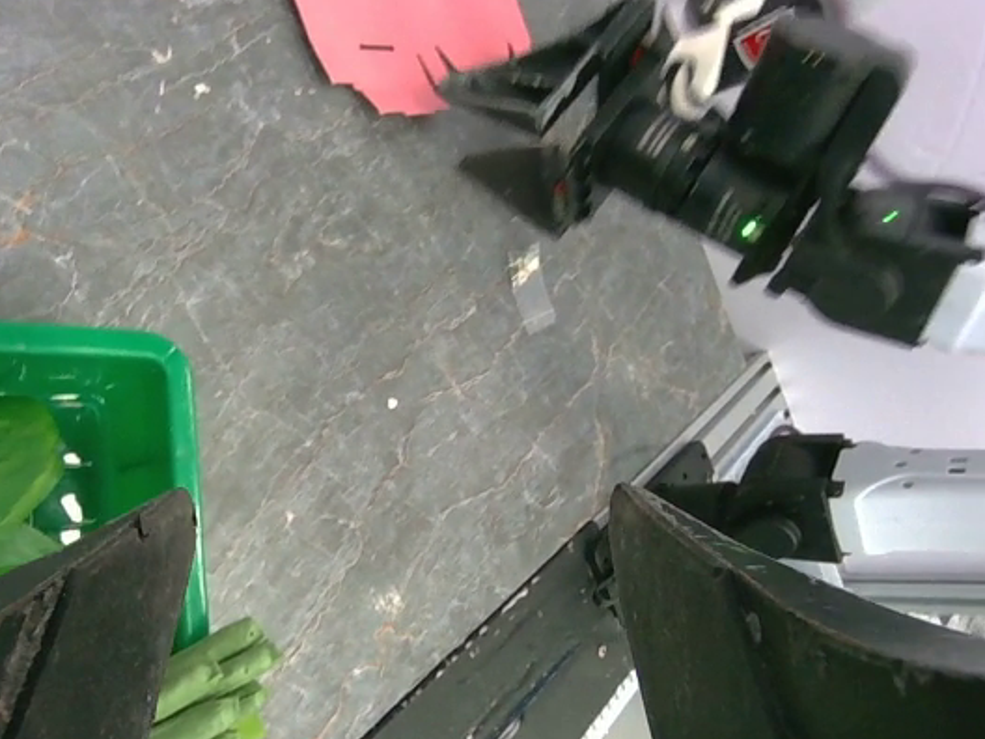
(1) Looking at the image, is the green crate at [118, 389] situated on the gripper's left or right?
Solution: Left.
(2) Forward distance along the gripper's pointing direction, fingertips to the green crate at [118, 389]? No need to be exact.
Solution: 0.12 m.
